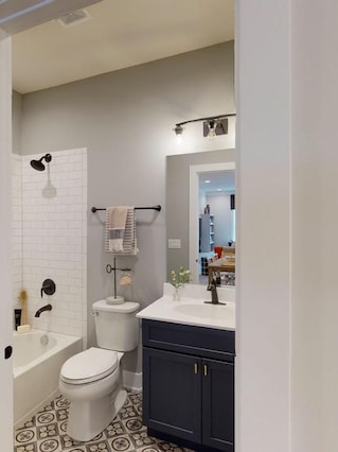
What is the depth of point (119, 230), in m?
2.354
